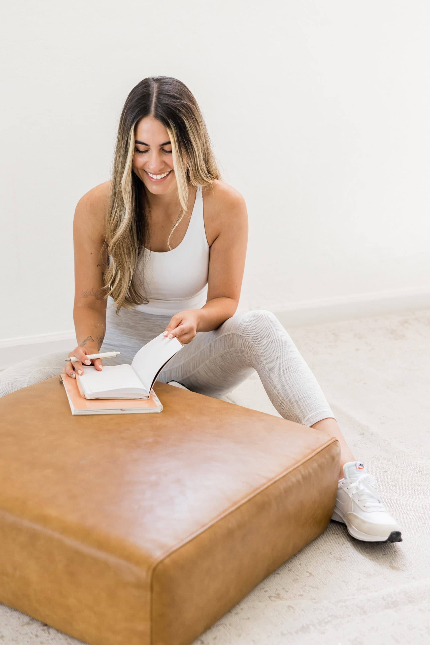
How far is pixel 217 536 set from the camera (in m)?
0.99

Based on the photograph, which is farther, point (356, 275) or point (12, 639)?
point (356, 275)

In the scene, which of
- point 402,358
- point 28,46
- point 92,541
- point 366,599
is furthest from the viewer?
point 402,358

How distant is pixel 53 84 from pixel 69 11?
0.79 feet

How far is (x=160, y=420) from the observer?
1292 mm

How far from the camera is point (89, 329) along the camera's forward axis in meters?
1.64

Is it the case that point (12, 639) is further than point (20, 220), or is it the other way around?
point (20, 220)

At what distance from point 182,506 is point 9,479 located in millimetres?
309

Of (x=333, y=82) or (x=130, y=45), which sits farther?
(x=333, y=82)

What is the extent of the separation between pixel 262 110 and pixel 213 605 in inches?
78.7

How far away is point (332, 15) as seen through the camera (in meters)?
2.53

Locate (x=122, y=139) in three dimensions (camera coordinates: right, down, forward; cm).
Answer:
(-23, -45, 153)

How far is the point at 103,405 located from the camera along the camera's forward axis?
4.31 ft

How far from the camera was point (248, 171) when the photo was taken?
2.57 m

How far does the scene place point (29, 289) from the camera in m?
2.31

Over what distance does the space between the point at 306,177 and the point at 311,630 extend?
2017 mm

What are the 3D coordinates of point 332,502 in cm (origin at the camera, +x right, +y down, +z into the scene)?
(25, 39, 133)

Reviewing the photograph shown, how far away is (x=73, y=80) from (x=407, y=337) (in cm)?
170

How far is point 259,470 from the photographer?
3.74 feet

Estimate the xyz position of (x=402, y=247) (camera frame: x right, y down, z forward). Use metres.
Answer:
(0.92, -0.37, 3.05)

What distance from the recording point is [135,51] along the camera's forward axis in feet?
7.23

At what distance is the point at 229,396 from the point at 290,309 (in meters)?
0.86

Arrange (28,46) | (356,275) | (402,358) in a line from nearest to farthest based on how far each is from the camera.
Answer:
(28,46) < (402,358) < (356,275)
